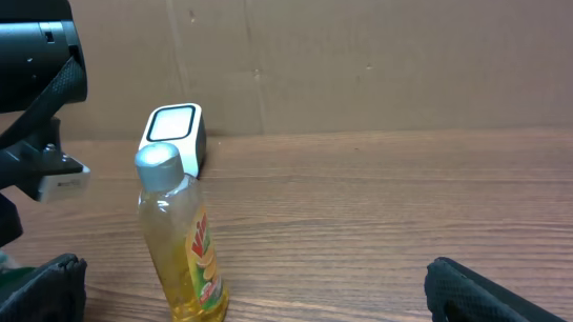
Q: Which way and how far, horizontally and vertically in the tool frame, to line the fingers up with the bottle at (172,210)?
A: It's 0.065 meters left and 0.070 meters down in the gripper's frame.
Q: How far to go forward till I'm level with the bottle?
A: 0.129 meters from the fingertips.
